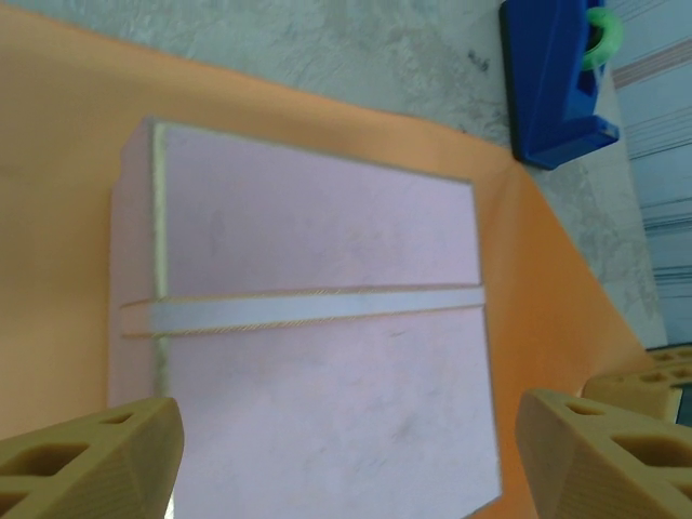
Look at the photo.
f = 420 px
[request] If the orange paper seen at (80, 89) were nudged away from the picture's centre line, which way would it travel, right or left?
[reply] left
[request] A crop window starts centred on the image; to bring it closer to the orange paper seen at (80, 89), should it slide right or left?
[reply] left
